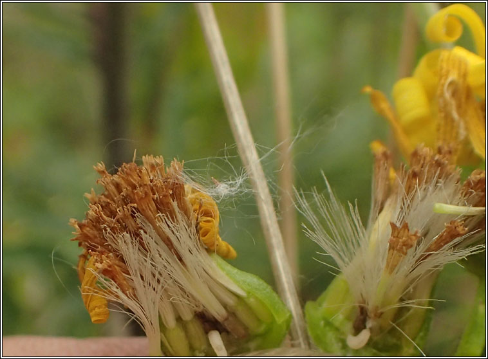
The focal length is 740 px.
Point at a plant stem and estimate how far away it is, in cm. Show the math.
Position in the image: (112, 75)
Edges: (108, 3), (117, 165)
Apparent size = sqrt((117 - 108)^2 + (165 - 3)^2) = 162 px
Actual size: about 1.7 cm
Distance from the camera = focal length * actual size / apparent size = 740 * 1.7 / 162 = 7.8 cm
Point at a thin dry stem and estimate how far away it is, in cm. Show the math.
Position in the image: (252, 167)
Edges: (203, 2), (306, 347)
Apparent size = sqrt((306 - 203)^2 + (347 - 2)^2) = 360 px
Actual size: about 2.6 cm
Distance from the camera = focal length * actual size / apparent size = 740 * 2.6 / 360 = 5.3 cm
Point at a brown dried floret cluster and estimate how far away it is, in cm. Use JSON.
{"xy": [127, 215], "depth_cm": 4.5}
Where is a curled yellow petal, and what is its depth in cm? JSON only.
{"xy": [451, 100], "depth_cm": 5.1}
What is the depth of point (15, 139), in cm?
8.7
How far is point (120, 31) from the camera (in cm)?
7.9
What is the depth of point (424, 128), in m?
0.053
